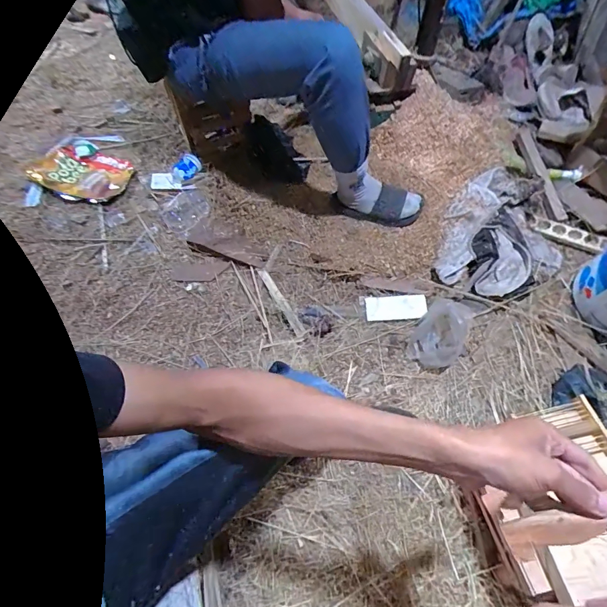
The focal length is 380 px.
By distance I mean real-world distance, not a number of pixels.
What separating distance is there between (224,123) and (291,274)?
1.713 ft

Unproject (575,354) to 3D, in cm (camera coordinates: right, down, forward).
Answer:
(67.3, 12.5, 95.2)

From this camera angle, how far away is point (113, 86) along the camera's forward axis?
4.324ft

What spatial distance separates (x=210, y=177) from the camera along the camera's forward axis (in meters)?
1.153

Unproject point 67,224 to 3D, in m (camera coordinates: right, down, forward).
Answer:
(-0.640, -0.213, 1.043)

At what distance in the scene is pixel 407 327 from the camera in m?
0.986

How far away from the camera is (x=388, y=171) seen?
1.221 meters

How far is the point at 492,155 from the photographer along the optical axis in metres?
1.242

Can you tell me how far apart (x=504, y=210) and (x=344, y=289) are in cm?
52.3

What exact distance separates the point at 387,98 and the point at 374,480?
43.48 inches

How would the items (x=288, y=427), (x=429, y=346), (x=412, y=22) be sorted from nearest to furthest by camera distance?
(x=288, y=427) → (x=429, y=346) → (x=412, y=22)

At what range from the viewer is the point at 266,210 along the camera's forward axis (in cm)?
113.0

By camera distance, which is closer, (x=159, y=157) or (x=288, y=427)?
(x=288, y=427)

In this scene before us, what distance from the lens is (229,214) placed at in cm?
112.2

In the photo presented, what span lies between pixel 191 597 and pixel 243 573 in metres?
0.182

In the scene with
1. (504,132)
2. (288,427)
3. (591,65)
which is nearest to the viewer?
(288,427)

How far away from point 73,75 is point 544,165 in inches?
63.17

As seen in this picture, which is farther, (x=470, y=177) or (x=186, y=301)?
(x=470, y=177)

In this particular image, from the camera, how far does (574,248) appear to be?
1127mm

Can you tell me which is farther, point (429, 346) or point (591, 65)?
point (591, 65)

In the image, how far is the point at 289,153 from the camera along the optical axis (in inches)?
48.92

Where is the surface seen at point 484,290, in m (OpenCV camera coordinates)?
(0.469, -0.034, 0.996)

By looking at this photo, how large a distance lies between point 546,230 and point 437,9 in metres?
0.771
